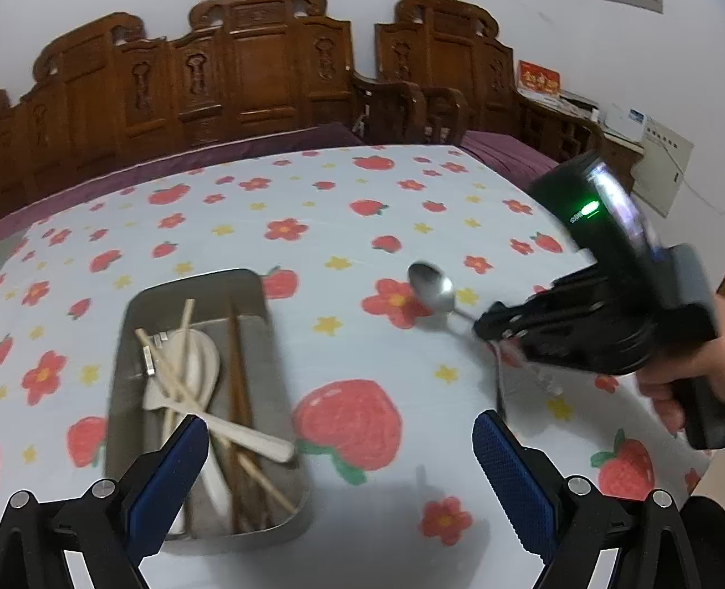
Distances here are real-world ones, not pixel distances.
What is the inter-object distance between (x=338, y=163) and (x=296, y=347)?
17.72 inches

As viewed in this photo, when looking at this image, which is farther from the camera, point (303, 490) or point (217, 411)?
point (217, 411)

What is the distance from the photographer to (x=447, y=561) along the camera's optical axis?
161 millimetres

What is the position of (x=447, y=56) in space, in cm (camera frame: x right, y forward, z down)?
(38.5, 120.3, -105.5)

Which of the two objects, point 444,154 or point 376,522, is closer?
point 376,522

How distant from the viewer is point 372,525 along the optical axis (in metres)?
0.181

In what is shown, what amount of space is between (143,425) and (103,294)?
0.210 m

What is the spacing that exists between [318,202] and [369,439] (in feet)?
1.182

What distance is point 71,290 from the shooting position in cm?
32.9

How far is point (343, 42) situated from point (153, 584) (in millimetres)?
1526

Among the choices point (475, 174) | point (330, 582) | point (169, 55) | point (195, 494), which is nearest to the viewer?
point (330, 582)

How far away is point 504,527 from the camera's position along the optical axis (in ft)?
0.580

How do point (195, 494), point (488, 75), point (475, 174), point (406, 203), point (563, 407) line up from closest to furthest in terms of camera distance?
1. point (195, 494)
2. point (563, 407)
3. point (406, 203)
4. point (475, 174)
5. point (488, 75)

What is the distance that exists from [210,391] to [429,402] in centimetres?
16.9

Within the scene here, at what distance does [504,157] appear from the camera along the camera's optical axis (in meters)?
1.024

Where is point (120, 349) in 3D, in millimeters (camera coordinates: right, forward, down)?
(-181, 207, 38)

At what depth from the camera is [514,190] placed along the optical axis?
59.1cm

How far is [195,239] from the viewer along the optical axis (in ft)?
1.342

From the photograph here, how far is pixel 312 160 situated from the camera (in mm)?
628

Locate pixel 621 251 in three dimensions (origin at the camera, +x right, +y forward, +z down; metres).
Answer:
(0.122, 0.126, -0.023)

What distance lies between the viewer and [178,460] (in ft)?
0.267

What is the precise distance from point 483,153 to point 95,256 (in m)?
1.079

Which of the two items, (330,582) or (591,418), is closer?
(330,582)
